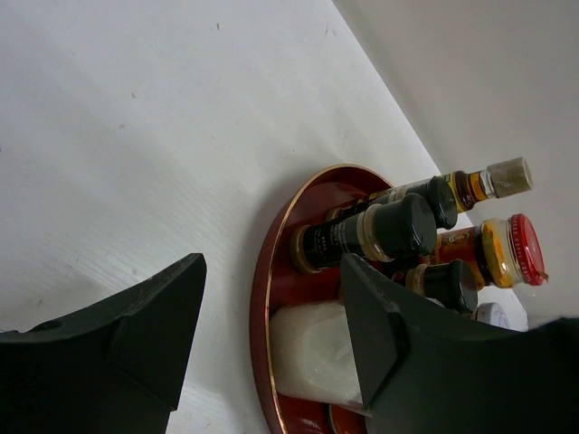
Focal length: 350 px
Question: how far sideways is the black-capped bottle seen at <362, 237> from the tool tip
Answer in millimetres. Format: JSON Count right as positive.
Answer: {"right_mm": 58}

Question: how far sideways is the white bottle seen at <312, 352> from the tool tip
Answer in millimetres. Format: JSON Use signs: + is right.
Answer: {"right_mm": 23}

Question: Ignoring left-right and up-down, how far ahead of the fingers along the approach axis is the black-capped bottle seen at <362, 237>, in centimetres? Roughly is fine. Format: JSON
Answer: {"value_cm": 6}

